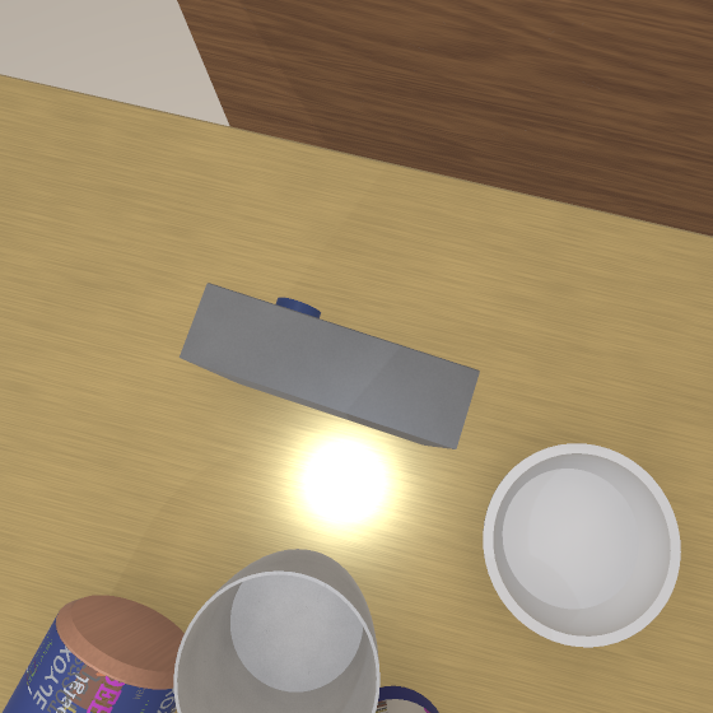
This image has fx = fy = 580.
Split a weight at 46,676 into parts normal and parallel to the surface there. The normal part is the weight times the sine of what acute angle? 58 degrees
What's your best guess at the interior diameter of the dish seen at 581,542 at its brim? 8.5 cm
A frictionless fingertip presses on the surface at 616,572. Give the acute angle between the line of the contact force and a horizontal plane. 90 degrees
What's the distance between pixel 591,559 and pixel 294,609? 15.1 cm
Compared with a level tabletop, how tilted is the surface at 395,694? 90 degrees
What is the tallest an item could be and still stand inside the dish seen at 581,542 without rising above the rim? 1.5 cm
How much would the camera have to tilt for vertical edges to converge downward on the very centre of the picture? 8 degrees
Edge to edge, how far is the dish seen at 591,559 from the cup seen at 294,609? 6.0 cm
